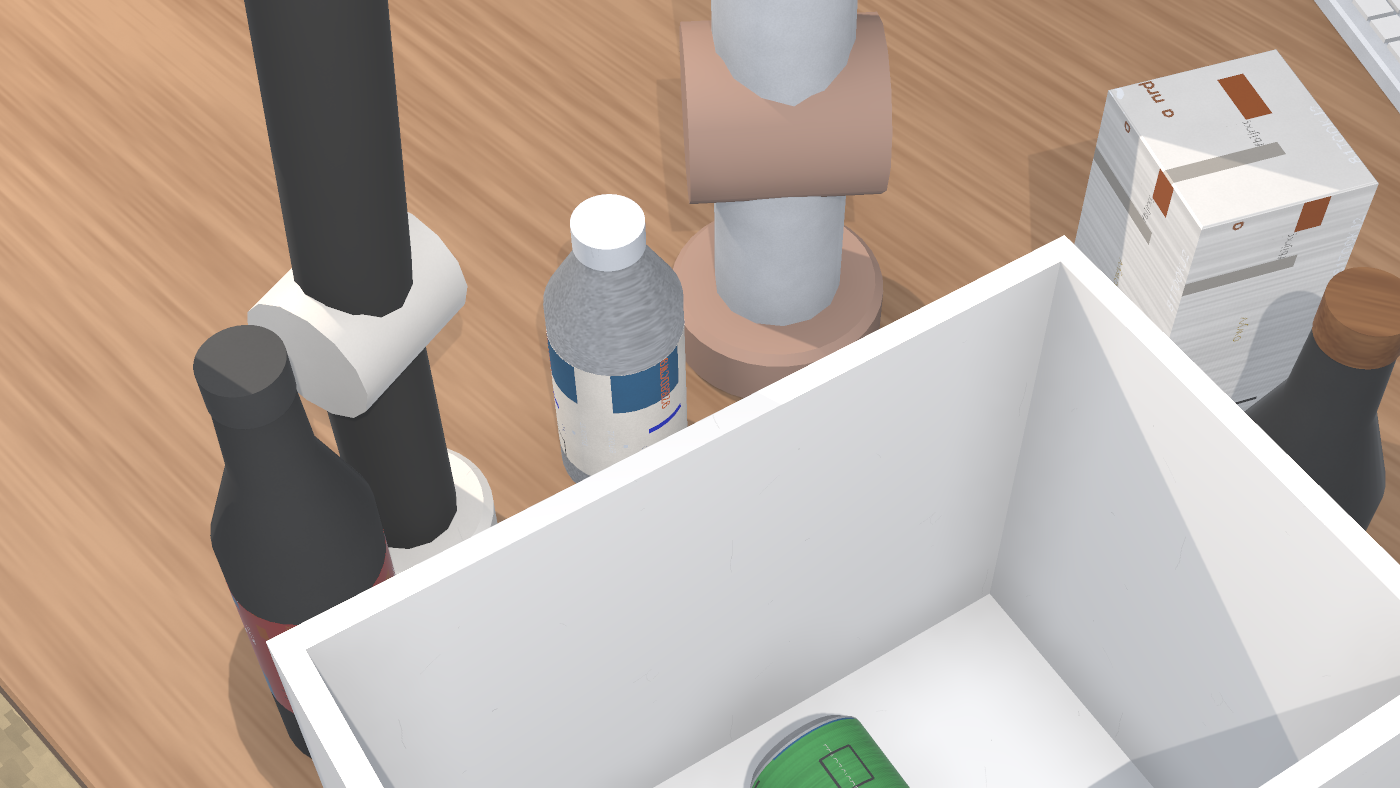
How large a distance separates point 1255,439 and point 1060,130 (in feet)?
1.395

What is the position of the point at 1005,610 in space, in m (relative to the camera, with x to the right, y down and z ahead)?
(0.132, 0.093, 0.798)

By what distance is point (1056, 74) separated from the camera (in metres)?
1.008

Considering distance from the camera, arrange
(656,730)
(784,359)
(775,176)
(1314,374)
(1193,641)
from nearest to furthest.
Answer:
(1314,374) → (1193,641) → (656,730) → (775,176) → (784,359)

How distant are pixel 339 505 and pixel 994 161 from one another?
45.5 centimetres

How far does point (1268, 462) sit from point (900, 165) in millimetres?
419

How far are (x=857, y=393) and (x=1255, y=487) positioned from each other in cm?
13.1

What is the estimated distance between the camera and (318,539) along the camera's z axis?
64.5 cm

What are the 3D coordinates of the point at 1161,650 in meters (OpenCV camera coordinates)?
(0.173, 0.096, 0.692)

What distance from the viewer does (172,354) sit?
2.939ft

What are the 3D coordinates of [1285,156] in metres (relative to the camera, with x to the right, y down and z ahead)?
(0.216, -0.087, 0.681)

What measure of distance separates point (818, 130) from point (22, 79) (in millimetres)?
500

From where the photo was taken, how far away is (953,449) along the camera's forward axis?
2.256ft

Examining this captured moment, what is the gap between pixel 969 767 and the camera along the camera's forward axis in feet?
2.475

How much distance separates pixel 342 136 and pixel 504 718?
20.7 cm

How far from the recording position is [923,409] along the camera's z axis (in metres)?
0.652

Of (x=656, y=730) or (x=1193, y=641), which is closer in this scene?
(x=1193, y=641)

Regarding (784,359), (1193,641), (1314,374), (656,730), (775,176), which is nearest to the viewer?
(1314,374)

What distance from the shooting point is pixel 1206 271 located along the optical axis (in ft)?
2.236

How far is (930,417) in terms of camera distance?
0.660m

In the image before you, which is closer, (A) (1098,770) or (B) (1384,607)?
(B) (1384,607)

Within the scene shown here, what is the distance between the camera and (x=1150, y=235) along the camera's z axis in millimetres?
701

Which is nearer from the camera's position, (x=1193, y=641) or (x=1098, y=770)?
(x=1193, y=641)
